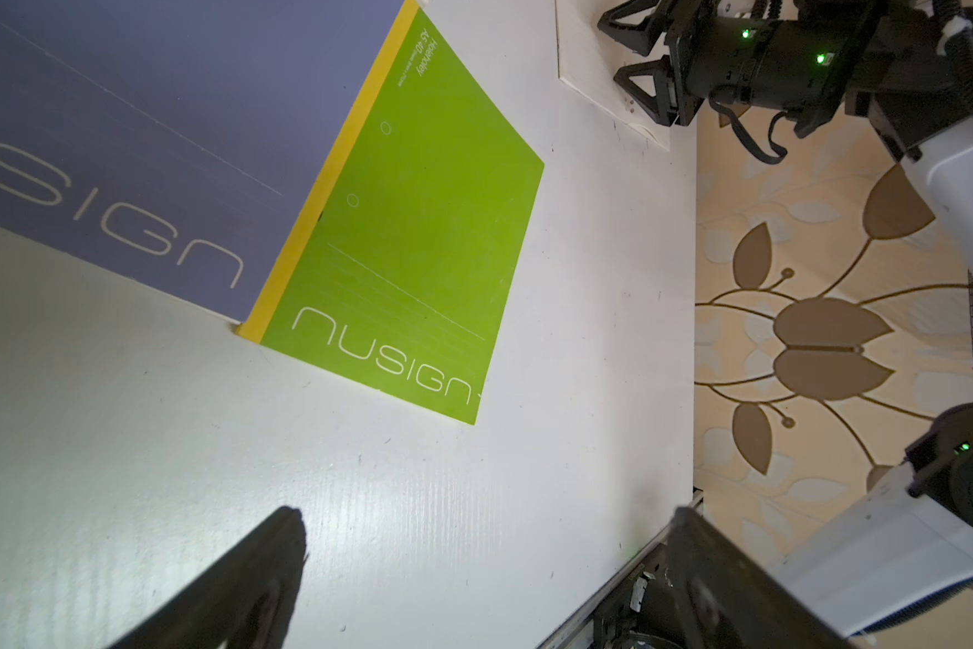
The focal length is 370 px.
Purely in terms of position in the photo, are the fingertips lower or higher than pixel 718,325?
The fingertips are lower in the photo.

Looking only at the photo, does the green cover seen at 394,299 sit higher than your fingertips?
Yes.

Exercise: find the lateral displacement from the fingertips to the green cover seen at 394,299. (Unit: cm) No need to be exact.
Probably 5 cm left.

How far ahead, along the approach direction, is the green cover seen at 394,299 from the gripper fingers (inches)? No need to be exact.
5 in from the fingertips.

